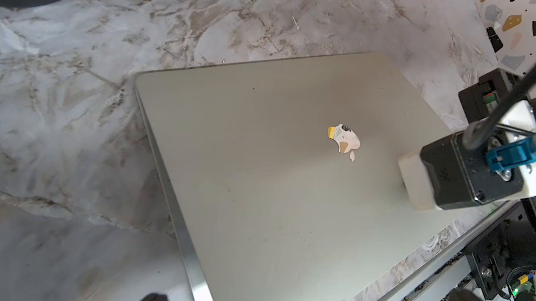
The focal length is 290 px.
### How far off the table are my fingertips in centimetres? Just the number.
16

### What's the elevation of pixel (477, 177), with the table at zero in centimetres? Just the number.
18

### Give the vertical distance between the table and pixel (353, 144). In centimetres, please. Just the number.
7

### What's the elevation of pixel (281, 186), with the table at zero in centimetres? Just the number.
7

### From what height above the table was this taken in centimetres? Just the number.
25

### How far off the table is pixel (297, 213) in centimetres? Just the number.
8

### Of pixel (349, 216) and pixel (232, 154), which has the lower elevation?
pixel (232, 154)

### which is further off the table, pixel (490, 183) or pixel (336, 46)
pixel (490, 183)

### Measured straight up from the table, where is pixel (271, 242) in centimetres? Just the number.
8

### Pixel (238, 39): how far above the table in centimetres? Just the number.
0

